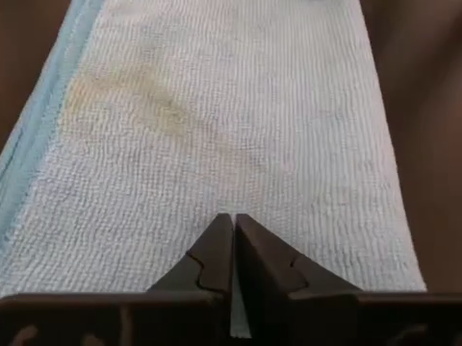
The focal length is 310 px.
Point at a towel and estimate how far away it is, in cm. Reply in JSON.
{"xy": [204, 111], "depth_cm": 13.4}
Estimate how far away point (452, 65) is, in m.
0.16
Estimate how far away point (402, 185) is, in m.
0.12
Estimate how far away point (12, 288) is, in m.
0.10
